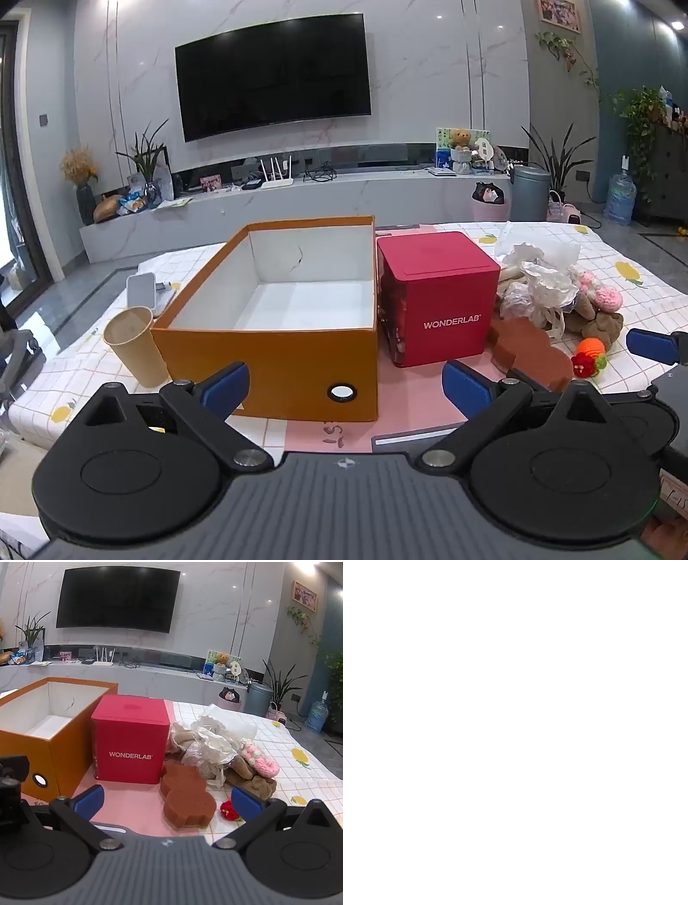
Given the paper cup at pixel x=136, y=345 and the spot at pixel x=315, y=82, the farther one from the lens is the spot at pixel x=315, y=82.
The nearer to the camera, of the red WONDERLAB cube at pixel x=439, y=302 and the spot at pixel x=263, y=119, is the red WONDERLAB cube at pixel x=439, y=302.
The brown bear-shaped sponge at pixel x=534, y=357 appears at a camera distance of 12.1 in.
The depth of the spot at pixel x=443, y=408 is 12.0 in.
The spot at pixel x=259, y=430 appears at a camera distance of 11.5 in.
